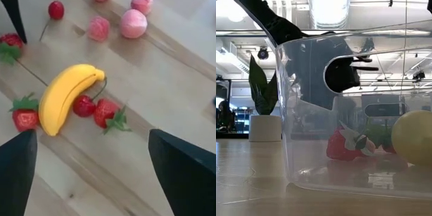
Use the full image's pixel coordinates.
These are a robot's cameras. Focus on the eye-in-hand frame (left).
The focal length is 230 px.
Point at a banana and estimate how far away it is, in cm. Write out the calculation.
Location: (65, 96)
Edge pixels: (40, 123), (92, 65)
Size in pixels = √((92 - 40)² + (123 - 65)²) = 78 px
True size ≈ 8.9 cm
Distance = focal length × true size / size in pixels = 230 × 8.9 / 78 = 26.2 cm
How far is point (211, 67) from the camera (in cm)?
26.8
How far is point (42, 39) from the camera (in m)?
0.308
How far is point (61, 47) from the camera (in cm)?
30.2
